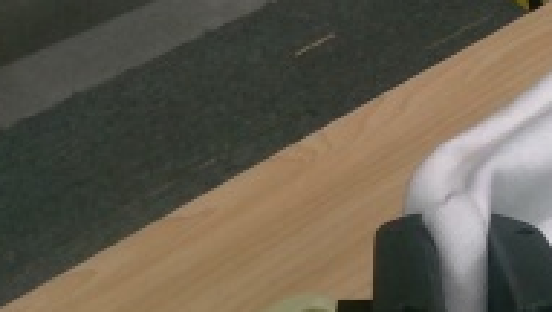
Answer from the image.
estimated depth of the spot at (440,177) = 12 centimeters
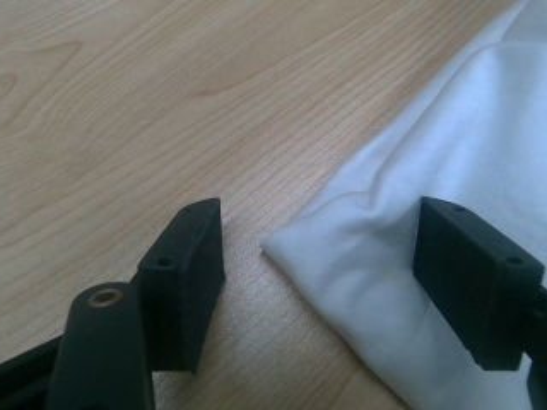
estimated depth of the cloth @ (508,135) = 11 centimeters
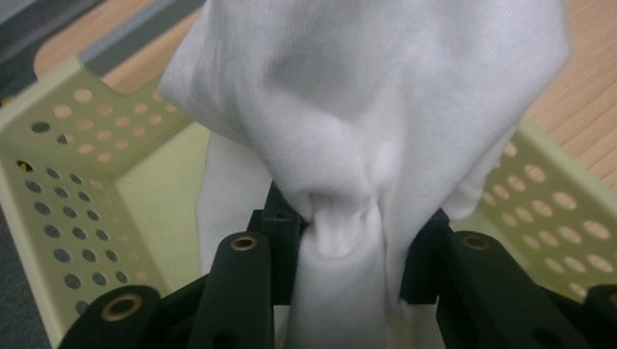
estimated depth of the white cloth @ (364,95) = 8 centimeters
